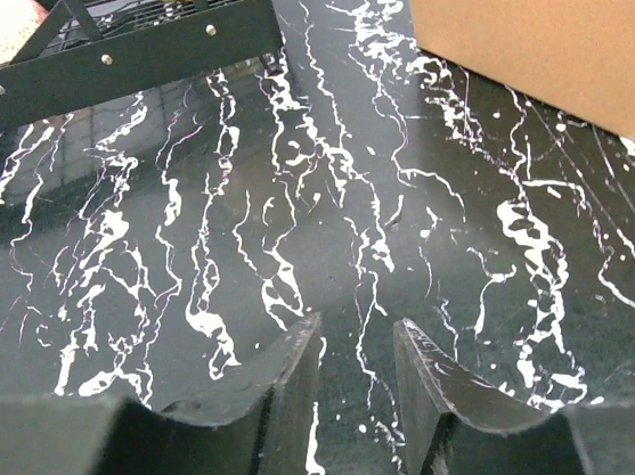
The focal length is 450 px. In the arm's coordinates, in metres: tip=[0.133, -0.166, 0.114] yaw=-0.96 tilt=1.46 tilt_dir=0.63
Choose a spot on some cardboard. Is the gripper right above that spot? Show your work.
Cardboard: pixel (631, 64)
Spot straight below the gripper: (393, 421)
Gap right in the picture ≈ 0.166 m
Gap up in the picture ≈ 0.205 m
Picture right, in the arm's axes = (cos(yaw), sin(yaw)) = (cos(-0.96), sin(-0.96)) = (0.574, -0.819)
Picture up, in the arm's axes = (-sin(yaw), cos(yaw)) = (0.819, 0.574)
Move = gap right × picture right + gap up × picture up = 0.166 × (0.574, -0.819) + 0.205 × (0.819, 0.574) = (0.263, -0.018) m
Target = tip + move = (0.133, -0.166) + (0.263, -0.018) = (0.396, -0.184) m
Length of the move = √(0.263² + (-0.018)²) = 0.264 m
Lined up (within 0.02 m)? 0.264 ≥ 0.02, so no
